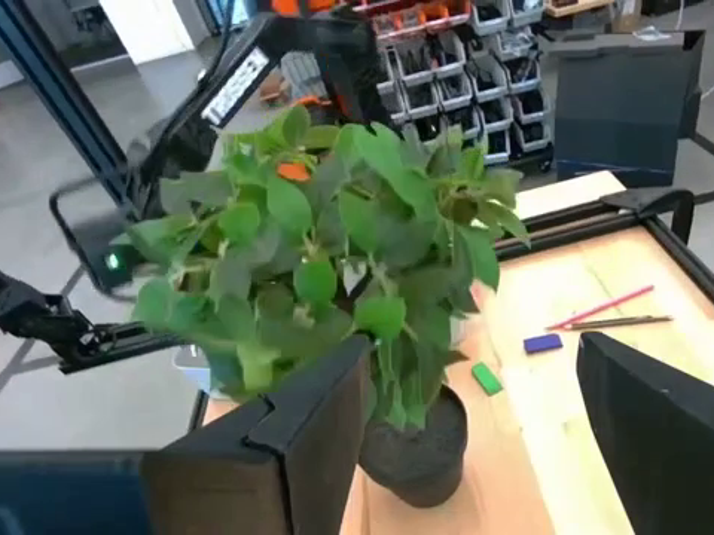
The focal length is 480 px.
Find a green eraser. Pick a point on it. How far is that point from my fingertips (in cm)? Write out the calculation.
Where the fingertips would meet: pixel (472, 352), depth ~ 10.9 cm
Green eraser: pixel (487, 378), depth ~ 62.3 cm
Forward = object depth - fingertip depth = 62.3 - 10.9 = 51.4 cm
Right of the fingertips ~ 6.9 cm
Down from the fingertips ~ 12.1 cm
Total distance = sqrt(forward**2 + right**2 + down**2) = sqrt(51.4**2 + 6.9**2 + 12.1**2) = 53.3 cm
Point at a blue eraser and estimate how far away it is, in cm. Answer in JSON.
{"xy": [542, 345], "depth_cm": 64.3}
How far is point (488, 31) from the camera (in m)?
2.090
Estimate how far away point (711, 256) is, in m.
1.851
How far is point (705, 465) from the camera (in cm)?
6.4
